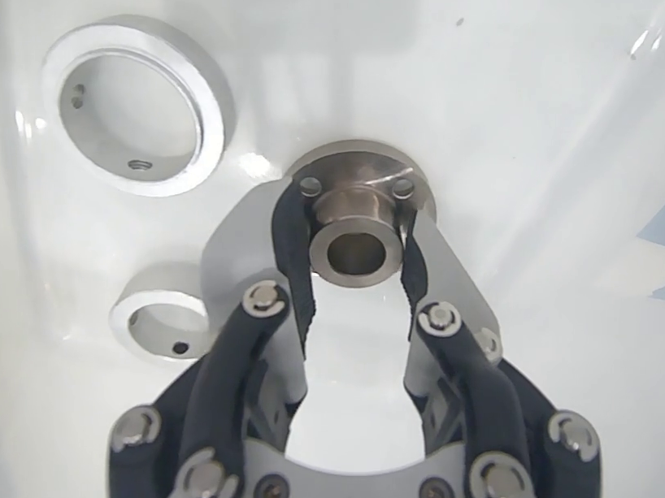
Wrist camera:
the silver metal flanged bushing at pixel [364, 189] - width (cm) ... 4
